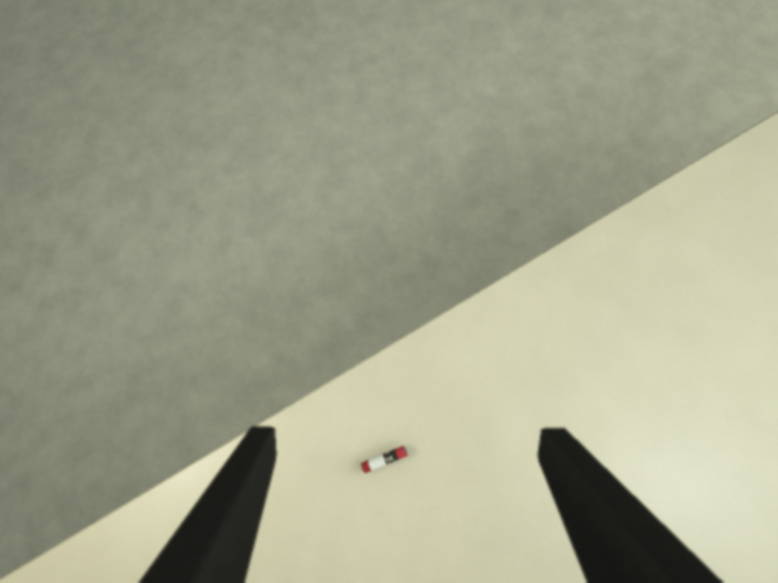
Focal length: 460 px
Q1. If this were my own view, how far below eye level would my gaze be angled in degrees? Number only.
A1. 73

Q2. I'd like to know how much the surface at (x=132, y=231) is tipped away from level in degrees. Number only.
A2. 0

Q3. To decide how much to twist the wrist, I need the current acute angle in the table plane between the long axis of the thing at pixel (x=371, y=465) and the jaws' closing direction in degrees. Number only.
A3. 22

